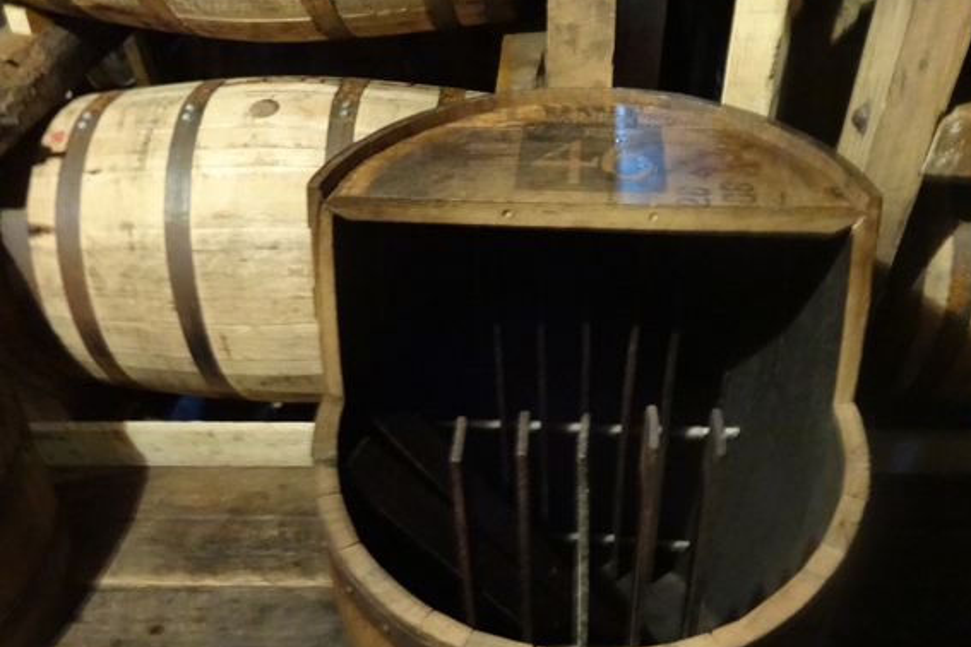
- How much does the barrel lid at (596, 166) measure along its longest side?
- around 644 millimeters
